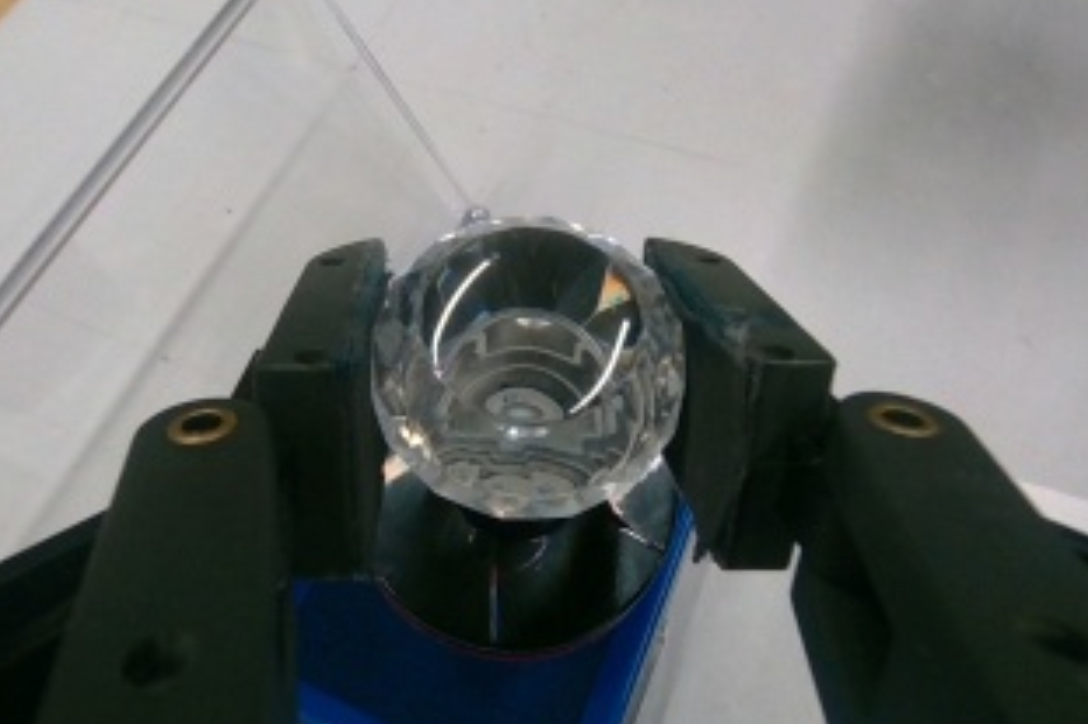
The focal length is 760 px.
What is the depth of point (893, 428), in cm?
7.4
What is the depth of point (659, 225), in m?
0.223
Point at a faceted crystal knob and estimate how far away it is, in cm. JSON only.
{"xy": [530, 379], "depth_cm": 9.6}
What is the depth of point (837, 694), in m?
0.072
